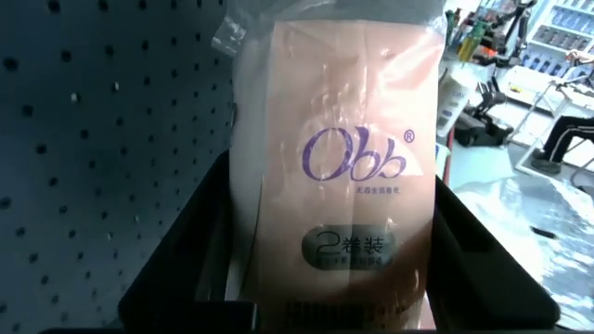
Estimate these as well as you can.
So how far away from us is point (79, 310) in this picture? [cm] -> About 26.5 cm from the camera.
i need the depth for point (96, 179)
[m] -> That's 0.228 m.
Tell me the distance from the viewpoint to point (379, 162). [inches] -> Somewhere near 3.4 in.
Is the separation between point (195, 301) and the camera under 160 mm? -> yes
